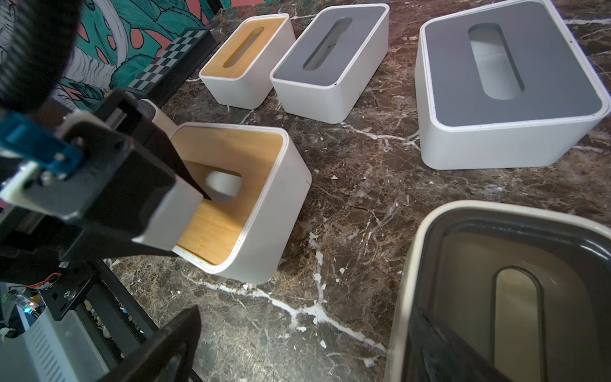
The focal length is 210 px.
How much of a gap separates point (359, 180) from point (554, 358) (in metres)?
0.195

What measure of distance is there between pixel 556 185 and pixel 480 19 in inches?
7.53

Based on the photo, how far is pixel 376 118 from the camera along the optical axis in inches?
12.13

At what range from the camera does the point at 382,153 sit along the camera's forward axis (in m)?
0.279

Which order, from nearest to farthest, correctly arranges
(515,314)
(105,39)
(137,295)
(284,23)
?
(515,314), (137,295), (284,23), (105,39)

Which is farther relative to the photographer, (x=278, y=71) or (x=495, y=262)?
(x=278, y=71)

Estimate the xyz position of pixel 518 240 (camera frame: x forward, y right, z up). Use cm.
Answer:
(13.8, 13.9, -2.6)

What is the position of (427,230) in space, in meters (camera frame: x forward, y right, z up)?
(0.156, 0.091, -0.023)

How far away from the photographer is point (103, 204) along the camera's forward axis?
7.0cm

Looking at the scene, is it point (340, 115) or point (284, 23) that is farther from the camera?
point (284, 23)

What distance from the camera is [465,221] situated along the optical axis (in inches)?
5.97

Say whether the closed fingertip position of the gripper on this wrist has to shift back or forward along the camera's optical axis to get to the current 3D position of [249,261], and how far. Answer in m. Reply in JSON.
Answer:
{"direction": "forward", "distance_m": 0.066}

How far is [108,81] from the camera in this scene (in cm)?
57.2

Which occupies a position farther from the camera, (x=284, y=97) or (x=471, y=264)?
(x=284, y=97)

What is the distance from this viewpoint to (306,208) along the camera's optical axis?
274mm

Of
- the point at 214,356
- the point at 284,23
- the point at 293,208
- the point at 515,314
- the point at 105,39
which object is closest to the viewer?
the point at 515,314

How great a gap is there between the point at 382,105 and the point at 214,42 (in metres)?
0.522

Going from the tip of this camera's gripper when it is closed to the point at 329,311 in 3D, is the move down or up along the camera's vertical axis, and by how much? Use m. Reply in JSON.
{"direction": "down", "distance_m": 0.056}

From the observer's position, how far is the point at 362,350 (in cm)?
19.2

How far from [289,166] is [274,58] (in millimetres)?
325

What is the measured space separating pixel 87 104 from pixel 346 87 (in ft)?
2.188

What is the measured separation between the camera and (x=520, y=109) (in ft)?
0.613

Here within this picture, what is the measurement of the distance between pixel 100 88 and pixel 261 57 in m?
0.493

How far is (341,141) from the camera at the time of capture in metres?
0.309

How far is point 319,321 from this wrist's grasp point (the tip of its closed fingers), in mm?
135

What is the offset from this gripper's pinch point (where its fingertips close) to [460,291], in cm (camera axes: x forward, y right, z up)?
(4.1, 10.0, -0.6)

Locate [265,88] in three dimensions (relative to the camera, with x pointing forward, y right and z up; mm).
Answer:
(405, -71, 191)
